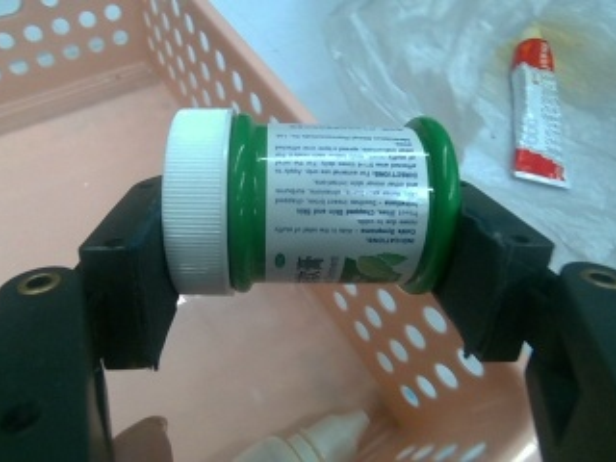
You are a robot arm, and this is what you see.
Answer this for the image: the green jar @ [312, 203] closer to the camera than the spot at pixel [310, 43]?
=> yes
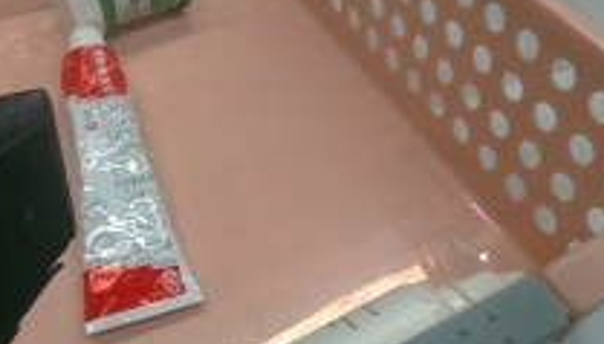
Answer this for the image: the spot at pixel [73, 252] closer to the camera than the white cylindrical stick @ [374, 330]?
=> no
